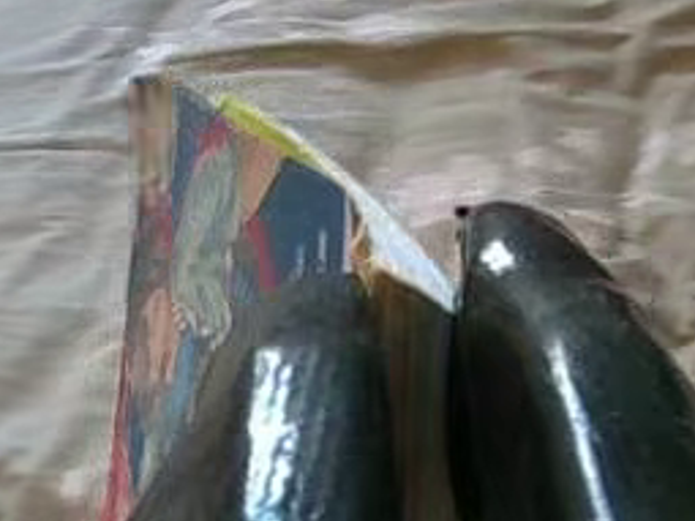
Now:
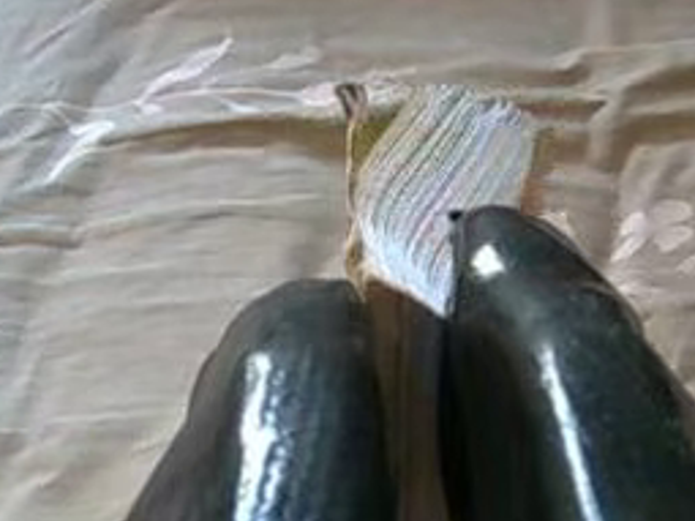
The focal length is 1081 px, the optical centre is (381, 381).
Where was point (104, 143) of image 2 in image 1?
[168, 62]
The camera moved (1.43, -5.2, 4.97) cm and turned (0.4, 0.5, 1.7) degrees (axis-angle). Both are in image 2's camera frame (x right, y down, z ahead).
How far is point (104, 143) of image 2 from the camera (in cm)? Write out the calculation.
In image 1: (168, 62)
Lens distortion: small
With the camera's turn undone = (168, 62) rotated by (-0.4, -0.5, -1.7) degrees = (149, 76)
Disparity in y = 76 − 143 = -67 px
Pixels from centre = 76 − 381 = -305 px
Depth = (focal length × move down − pixels from centre × move ahead) ÷ disparity = (1081 × (-5.2) − (-305) × 4.97) ÷ (-67) = (-5621.2 − (-1515.85)) ÷ (-67) = -4105.35 ÷ (-67) = 61.3 cm
